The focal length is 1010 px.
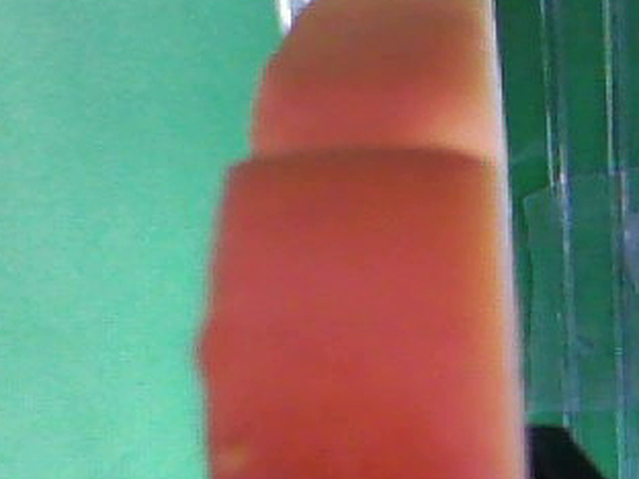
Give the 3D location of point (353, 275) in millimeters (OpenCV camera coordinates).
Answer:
(2, 2, 63)

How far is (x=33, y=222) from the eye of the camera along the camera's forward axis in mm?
202

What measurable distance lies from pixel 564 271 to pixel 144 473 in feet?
0.325

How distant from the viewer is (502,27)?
0.583 feet

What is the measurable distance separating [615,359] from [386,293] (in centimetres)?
14.9

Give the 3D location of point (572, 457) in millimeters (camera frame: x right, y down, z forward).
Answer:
(27, 23, 107)

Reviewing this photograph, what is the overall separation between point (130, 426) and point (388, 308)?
0.539 feet

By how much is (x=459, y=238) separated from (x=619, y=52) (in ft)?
0.416

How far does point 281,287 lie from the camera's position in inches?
2.48

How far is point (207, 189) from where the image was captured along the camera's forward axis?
19.6 centimetres

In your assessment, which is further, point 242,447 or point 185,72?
point 185,72

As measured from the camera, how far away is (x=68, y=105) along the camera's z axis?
19.2 centimetres

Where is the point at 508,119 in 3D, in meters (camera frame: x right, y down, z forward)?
(0.035, -0.022, 0.184)

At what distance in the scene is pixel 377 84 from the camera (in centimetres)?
7.4

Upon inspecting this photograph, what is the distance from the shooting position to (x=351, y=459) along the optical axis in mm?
61

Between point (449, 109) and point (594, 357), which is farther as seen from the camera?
point (594, 357)

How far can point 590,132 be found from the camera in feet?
0.600

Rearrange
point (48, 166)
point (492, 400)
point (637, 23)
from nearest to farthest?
point (492, 400) → point (637, 23) → point (48, 166)

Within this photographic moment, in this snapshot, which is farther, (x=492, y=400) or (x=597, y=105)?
(x=597, y=105)

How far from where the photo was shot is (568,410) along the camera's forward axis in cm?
20.4

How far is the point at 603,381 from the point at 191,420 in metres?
0.086

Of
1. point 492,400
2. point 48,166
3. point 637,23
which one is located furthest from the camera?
point 48,166
